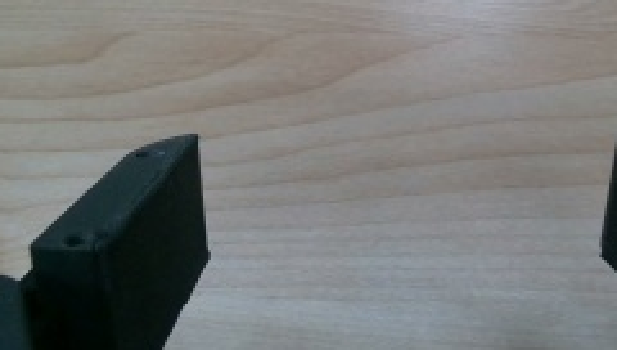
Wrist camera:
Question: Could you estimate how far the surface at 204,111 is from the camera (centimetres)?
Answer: 16.8 cm

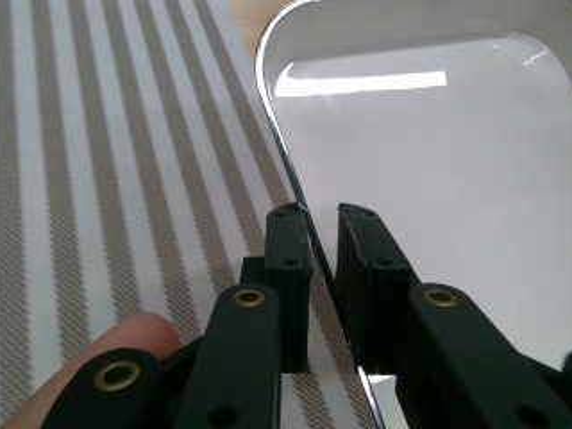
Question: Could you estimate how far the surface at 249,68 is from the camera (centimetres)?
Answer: 28.0 cm

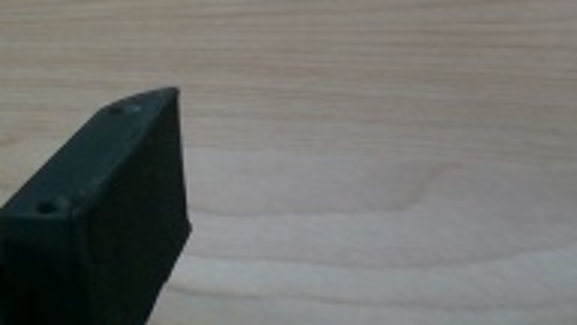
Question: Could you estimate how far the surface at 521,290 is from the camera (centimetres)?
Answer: 14.6 cm

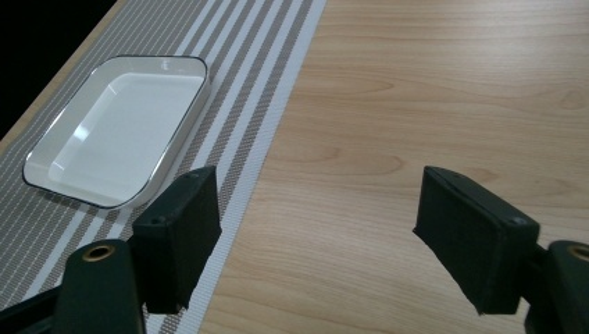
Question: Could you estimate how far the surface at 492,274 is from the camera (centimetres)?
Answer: 6.8 cm

